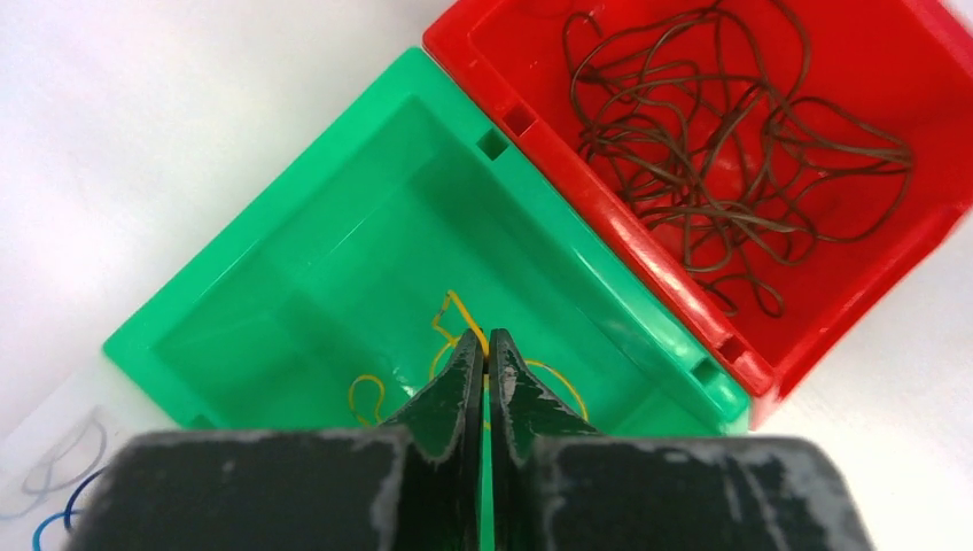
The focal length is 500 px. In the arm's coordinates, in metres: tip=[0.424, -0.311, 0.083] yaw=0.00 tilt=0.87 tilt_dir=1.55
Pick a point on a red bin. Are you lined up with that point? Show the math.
Red bin: at (889, 45)
Going straight down, the gripper lands at: (485, 319)
Gap right in the picture ≈ 0.126 m
Gap up in the picture ≈ 0.091 m
Picture right, in the arm's axes = (cos(yaw), sin(yaw)) = (cos(0.00), sin(0.00)) = (1.000, 0.000)
Picture up, in the arm's axes = (-sin(yaw), cos(yaw)) = (0.000, 1.000)
Move = gap right · picture right + gap up · picture up = 0.126 · (1.000, 0.000) + 0.091 · (0.000, 1.000) = (0.126, 0.091) m
New position = tip + move = (0.424, -0.311) + (0.126, 0.091) = (0.550, -0.220) m
Length of the move = √(0.126² + 0.091²) = 0.155 m
Lined up (within 0.02 m)? 0.155 ≥ 0.02, so no
